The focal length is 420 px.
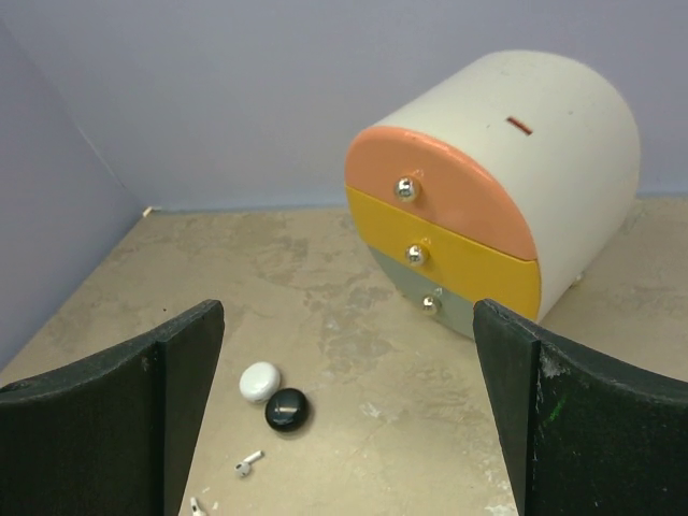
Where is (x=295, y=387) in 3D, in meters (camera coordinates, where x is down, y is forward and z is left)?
(0.145, 0.495, 0.066)

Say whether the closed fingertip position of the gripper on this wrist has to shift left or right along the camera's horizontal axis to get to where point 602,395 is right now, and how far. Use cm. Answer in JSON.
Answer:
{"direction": "right", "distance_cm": 4.5}

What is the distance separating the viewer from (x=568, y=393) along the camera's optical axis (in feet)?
0.279

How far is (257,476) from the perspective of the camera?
0.431 m

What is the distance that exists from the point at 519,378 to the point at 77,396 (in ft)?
0.323

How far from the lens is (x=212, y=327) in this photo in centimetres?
13.8

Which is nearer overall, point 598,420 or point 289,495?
point 598,420

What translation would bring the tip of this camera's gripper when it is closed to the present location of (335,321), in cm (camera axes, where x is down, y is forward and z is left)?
(6.0, 40.0, 1.9)

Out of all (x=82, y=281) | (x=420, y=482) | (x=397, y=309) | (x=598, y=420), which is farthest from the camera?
(x=82, y=281)

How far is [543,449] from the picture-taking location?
97mm

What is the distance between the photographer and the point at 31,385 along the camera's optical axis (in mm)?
74

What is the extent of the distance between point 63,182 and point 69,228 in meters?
0.087

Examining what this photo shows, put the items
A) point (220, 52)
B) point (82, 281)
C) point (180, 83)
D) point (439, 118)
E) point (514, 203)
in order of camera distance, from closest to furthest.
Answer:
point (514, 203), point (439, 118), point (220, 52), point (180, 83), point (82, 281)

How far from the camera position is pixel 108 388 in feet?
0.262

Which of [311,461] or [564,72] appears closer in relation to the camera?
[564,72]

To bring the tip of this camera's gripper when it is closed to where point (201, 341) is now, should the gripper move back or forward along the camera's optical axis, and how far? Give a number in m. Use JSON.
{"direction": "back", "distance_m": 0.021}

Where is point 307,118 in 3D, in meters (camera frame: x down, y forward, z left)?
(-0.223, 0.651, 0.067)

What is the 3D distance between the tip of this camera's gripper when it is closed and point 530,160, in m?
0.223

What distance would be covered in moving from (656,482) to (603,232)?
1.212 feet

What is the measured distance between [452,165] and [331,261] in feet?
1.155

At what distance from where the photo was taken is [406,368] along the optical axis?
0.473 m

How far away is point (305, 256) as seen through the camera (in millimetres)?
659

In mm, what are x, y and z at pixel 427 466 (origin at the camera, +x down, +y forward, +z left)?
(190, 395, -72)

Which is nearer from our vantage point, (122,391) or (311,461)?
(122,391)

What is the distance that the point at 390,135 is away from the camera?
1.118 ft

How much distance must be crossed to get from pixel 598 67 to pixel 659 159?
15.5 centimetres

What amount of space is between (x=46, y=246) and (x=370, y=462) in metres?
0.711
